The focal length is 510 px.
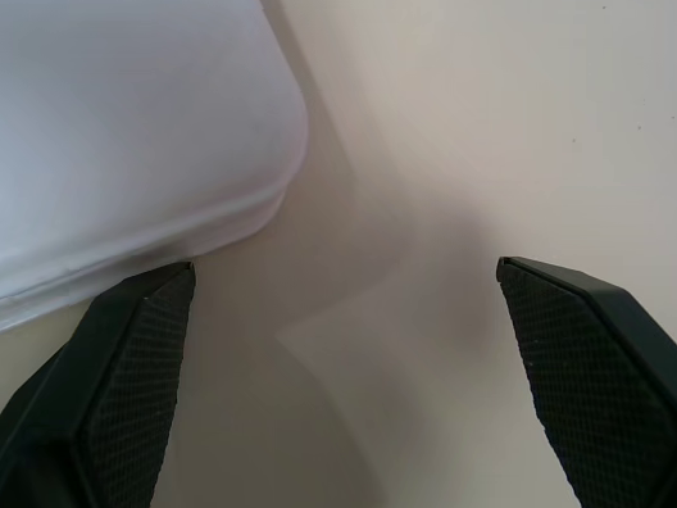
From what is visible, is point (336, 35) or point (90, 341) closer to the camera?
point (90, 341)

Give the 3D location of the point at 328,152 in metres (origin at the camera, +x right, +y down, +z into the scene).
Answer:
(-0.002, -0.023, 0.115)

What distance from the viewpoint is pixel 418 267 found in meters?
0.114

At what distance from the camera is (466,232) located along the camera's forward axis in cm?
12.0

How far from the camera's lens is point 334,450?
10.0 centimetres

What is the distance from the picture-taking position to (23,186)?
0.073 meters

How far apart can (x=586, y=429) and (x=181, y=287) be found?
2.49 inches

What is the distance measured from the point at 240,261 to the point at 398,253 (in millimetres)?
35

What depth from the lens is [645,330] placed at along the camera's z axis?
2.75 inches

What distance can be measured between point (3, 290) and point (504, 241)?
4.03 inches

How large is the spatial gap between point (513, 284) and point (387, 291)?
0.026 metres

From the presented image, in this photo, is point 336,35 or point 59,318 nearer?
point 59,318

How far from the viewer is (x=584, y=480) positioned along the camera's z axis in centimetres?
7.6

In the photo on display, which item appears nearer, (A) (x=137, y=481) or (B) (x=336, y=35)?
(A) (x=137, y=481)

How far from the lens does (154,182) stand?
0.263 ft

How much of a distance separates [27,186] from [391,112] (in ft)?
0.266

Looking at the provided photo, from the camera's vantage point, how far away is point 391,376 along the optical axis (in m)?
0.106

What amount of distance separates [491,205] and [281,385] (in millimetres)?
65

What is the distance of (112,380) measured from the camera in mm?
60

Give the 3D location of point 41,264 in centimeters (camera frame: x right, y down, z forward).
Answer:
(-4.5, 0.2, 7.3)

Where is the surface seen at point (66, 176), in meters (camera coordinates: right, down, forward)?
(-0.042, -0.012, 0.075)
